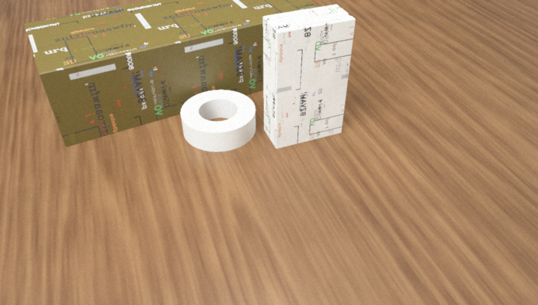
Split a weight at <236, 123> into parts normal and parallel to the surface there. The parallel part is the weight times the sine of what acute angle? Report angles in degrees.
0°
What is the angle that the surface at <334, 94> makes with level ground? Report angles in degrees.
90°
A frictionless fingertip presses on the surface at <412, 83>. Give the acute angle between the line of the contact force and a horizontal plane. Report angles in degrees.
90°
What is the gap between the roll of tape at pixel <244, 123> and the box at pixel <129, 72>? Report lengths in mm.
5 mm
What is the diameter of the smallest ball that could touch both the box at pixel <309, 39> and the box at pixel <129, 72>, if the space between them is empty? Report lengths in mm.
55 mm
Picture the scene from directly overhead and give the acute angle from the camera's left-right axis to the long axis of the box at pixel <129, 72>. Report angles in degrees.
28°
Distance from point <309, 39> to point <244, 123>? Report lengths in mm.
85 mm
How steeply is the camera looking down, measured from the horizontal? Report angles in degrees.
40°
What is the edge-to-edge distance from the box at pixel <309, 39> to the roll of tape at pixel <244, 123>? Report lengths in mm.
7 mm
